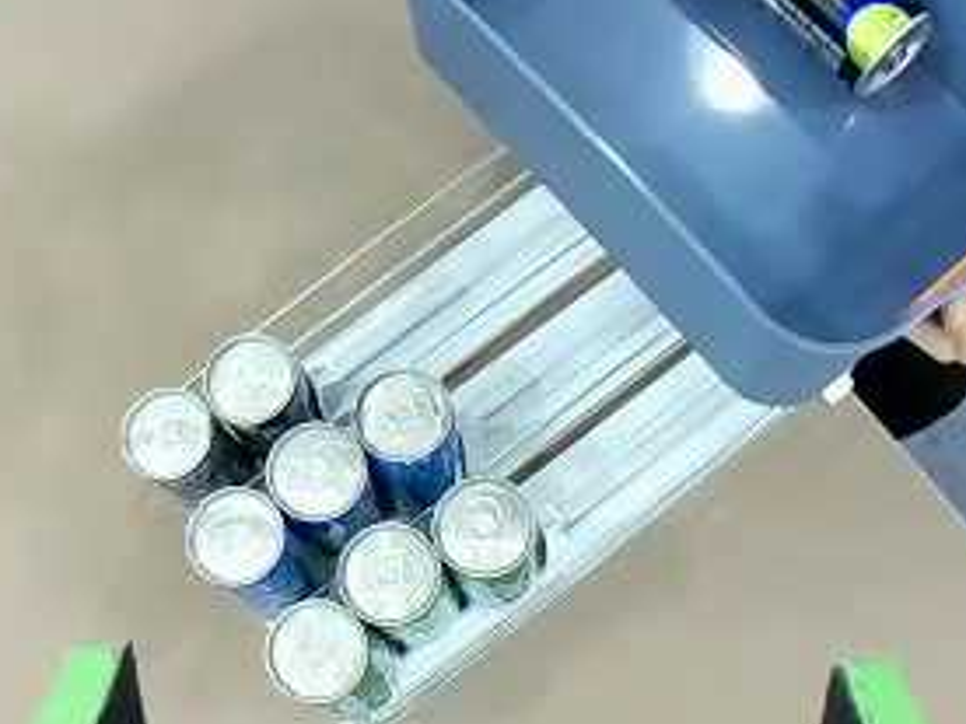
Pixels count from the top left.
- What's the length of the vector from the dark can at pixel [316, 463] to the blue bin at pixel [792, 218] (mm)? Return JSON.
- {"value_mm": 266}
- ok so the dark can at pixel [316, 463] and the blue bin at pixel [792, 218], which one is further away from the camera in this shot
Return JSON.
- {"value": "dark can"}
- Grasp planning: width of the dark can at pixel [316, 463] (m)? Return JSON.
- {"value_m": 0.052}
